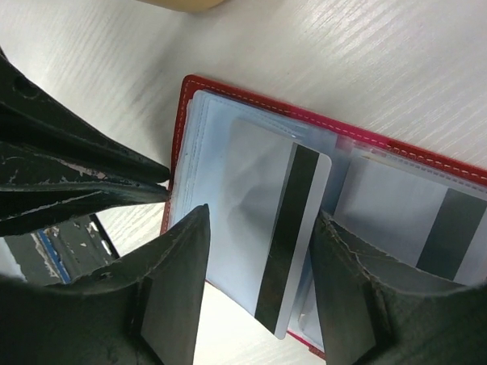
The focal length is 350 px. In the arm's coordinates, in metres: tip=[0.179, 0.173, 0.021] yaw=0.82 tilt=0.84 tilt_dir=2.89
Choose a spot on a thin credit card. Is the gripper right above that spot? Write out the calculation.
Thin credit card: at (276, 173)
Going straight down, the gripper lands at: (259, 210)
Gap right in the picture: about 0.008 m
Gap up in the picture: about 0.017 m
Picture right, in the arm's axes = (cos(yaw), sin(yaw)) = (cos(0.82), sin(0.82)) = (0.682, 0.731)
Picture up, in the arm's axes = (-sin(yaw), cos(yaw)) = (-0.731, 0.682)
Move = gap right * picture right + gap up * picture up = 0.008 * (0.682, 0.731) + 0.017 * (-0.731, 0.682) = (-0.007, 0.017) m
New position = tip + move = (0.179, 0.173) + (-0.007, 0.017) = (0.172, 0.190) m
Length of the move = sqrt((-0.007)^2 + 0.017^2) = 0.018 m
Lined up (within 0.02 m)? 0.018 < 0.02, so yes
